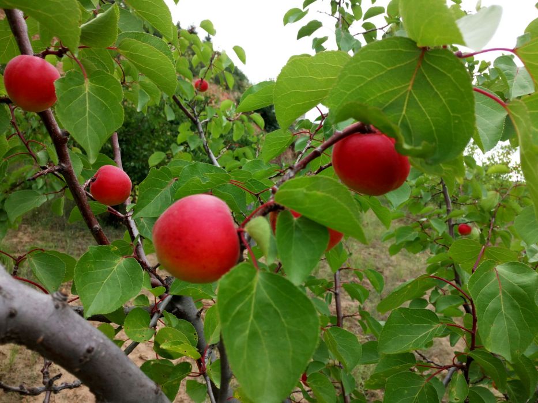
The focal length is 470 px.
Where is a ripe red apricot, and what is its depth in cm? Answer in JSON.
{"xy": [196, 239], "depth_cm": 23.6}
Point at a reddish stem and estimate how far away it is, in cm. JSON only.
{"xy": [491, 97], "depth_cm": 27.7}
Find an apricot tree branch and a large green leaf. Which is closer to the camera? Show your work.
Apricot tree branch: at (58, 137), depth ≈ 39.2 cm
Large green leaf: at (412, 95), depth ≈ 25.0 cm
Compare the depths: 25.0 < 39.2
Closer: large green leaf
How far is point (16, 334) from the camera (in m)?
0.225
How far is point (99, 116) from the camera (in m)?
0.350
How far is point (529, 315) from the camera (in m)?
0.375
